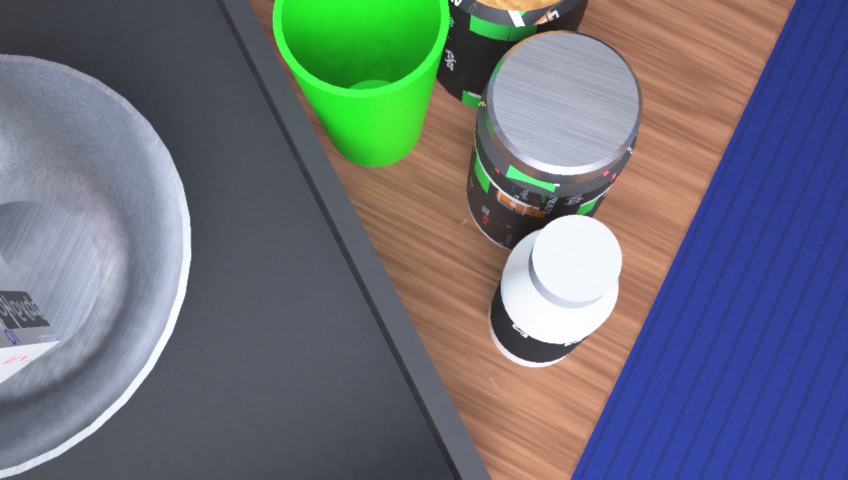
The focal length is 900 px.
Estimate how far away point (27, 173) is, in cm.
42.8
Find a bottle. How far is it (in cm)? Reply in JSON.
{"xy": [555, 290], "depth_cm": 30.1}
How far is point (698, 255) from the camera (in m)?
1.161
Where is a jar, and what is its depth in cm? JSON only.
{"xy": [550, 134], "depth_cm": 32.2}
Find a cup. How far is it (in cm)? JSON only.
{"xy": [365, 61], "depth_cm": 43.0}
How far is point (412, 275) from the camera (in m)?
0.425
